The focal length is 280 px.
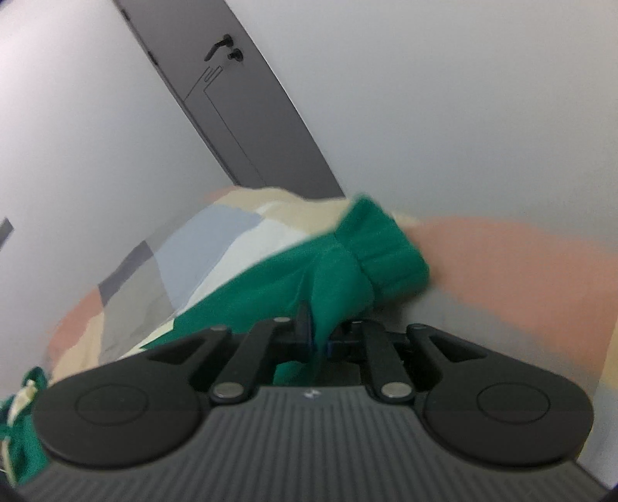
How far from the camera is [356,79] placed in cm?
62.3

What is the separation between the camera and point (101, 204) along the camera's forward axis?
1267mm

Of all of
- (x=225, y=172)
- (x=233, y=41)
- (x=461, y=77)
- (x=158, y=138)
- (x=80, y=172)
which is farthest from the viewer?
(x=225, y=172)

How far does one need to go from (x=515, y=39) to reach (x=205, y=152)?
1640mm

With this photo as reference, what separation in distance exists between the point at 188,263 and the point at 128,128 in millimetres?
1416

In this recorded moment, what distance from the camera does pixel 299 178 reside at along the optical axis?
1163 millimetres

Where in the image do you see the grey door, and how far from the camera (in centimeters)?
(231,128), 126.0 centimeters

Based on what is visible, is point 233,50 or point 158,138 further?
point 158,138

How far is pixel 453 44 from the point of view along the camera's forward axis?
396mm

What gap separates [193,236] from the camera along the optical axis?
1.542ft

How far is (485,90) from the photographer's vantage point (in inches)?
16.50

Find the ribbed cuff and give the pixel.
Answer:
(382, 251)

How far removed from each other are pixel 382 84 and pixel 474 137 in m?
0.244

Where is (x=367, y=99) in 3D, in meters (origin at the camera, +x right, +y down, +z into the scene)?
(0.140, -0.353, 0.648)

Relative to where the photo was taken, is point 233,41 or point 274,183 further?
point 274,183

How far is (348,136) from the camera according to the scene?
79.7 centimetres

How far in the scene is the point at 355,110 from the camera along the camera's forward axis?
27.65 inches

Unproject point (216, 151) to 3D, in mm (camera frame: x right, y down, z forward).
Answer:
(-565, -523, 1584)

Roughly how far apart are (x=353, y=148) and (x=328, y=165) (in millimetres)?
166
